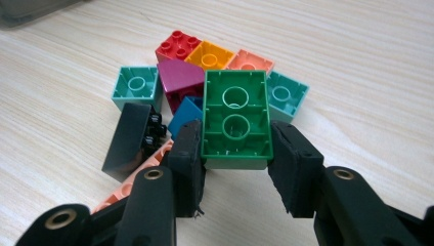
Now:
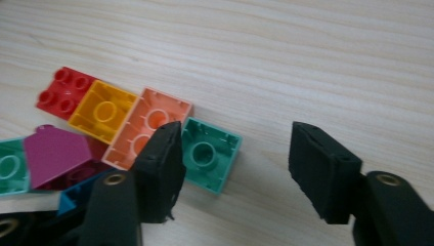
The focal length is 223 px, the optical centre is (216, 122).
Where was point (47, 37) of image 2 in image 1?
[153, 16]
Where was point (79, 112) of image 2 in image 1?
[190, 57]
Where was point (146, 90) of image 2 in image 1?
[241, 50]
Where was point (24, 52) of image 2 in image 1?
[135, 23]
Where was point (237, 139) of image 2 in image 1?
[307, 87]
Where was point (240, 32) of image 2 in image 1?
[299, 33]
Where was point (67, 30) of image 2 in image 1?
[168, 13]
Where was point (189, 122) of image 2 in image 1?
[272, 73]
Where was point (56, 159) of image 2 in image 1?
[182, 77]
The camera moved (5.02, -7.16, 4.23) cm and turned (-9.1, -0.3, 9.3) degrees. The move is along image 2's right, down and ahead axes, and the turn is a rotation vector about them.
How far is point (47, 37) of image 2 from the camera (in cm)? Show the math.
In image 1: (153, 16)
Lens distortion: small
With the camera's turn undone = (153, 16) rotated by (9.1, 0.3, -9.3) degrees = (128, -18)
Shift in x = 128 - 47 = 81 px
Pixels from centre = 128 - 216 = -88 px
Depth = (focal length · move right - pixels from centre · move ahead) / shift = (223 · 5.02 - (-88) · 4.23) / 81 = (1119.46 - (-372.24)) / 81 = 1491.7 / 81 = 18.4 cm
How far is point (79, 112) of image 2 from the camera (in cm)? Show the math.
In image 1: (190, 57)
Lens distortion: small
With the camera's turn undone = (190, 57) rotated by (9.1, 0.3, -9.3) degrees = (176, 22)
Shift in x = 176 - 79 = 97 px
Pixels from centre = 176 - 216 = -40 px
Depth = (focal length · move right - pixels from centre · move ahead) / shift = (223 · 5.02 - (-40) · 4.23) / 97 = (1119.46 - (-169.2)) / 97 = 1288.66 / 97 = 13.3 cm
